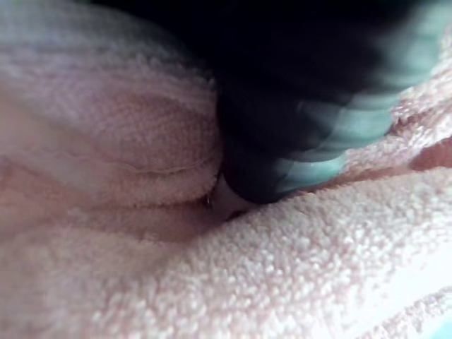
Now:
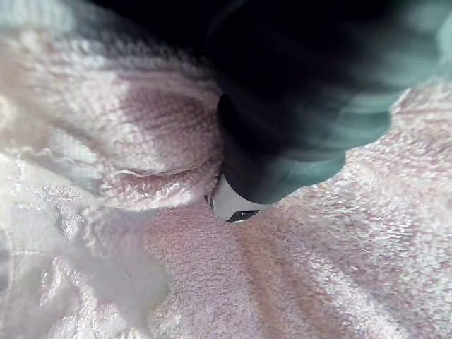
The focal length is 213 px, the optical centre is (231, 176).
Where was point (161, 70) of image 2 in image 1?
[23, 235]
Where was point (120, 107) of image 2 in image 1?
moved
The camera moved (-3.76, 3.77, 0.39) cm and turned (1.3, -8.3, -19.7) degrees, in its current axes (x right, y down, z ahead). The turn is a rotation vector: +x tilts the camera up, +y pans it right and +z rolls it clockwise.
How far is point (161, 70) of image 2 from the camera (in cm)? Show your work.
In image 1: (23, 235)
Lens distortion: small
Without the rotation = (23, 235) rotated by (-1.3, 8.3, 19.7) degrees = (68, 172)
Disparity in y = 172 - 70 = 102 px
Pixels from centre = 172 - 176 = -4 px
Depth = (focal length * move down - pixels from centre * move ahead) / disparity = (213 * 3.77 - (-4) * 0.39) / 102 = (803.01 - (-1.56)) / 102 = 804.57 / 102 = 7.9 cm
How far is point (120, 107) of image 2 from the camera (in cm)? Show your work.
In image 1: it moved, so can't triangulate
Depth ~ 8.2 cm
